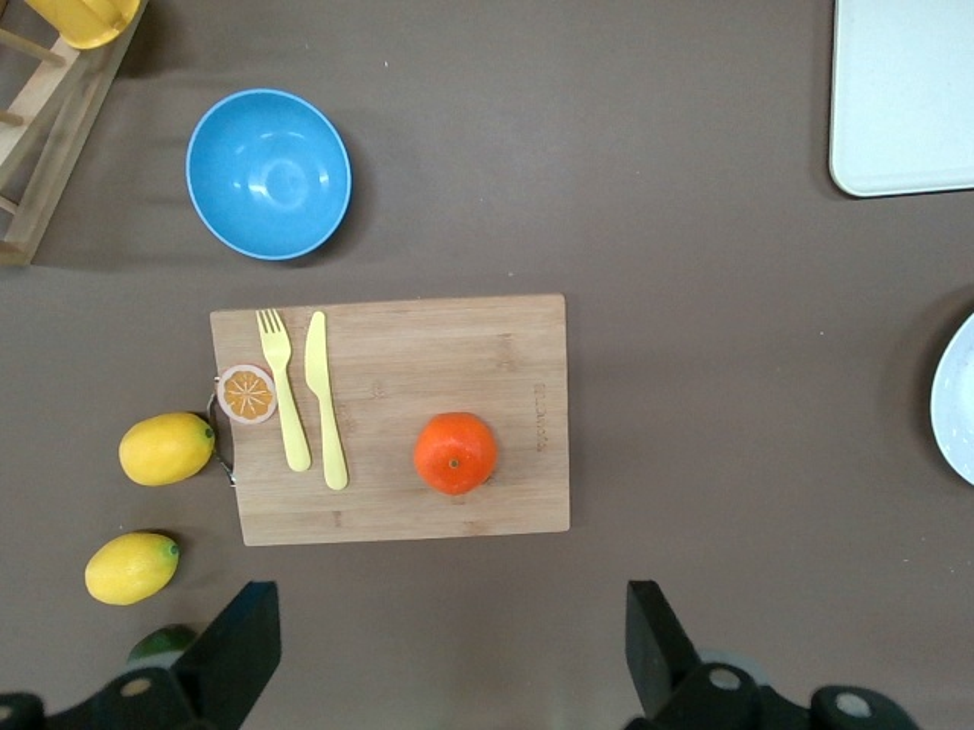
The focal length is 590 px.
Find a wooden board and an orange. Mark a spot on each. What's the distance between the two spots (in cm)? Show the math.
Wooden board: at (411, 361), depth ≈ 55.6 cm
Orange: at (454, 455), depth ≈ 51.6 cm
Difference in the image plane ≈ 9.3 cm
Depth difference = 55.6 - 51.6 = 4.0 cm
Total distance = √(difference in the image plane² + depth difference²) = √(9.3² + 4.0²) = 10.1 cm
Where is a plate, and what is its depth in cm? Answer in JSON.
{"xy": [951, 399], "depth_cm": 57.1}
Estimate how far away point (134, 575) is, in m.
0.55
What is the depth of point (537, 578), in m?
0.62
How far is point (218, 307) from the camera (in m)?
0.55
